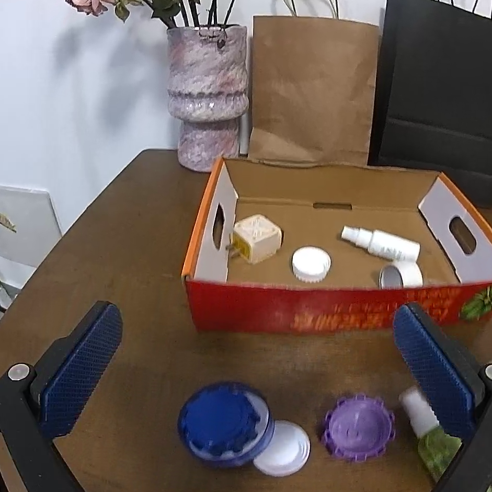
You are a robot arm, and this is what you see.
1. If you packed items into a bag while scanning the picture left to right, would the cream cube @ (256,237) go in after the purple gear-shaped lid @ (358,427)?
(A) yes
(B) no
(B) no
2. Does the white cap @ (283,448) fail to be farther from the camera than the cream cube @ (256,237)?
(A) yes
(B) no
(A) yes
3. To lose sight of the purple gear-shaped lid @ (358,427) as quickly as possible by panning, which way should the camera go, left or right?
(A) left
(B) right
(A) left
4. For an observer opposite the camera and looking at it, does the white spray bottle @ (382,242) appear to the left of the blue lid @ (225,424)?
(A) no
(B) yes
(B) yes
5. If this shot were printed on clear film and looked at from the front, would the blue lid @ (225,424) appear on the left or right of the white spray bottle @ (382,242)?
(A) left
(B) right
(A) left
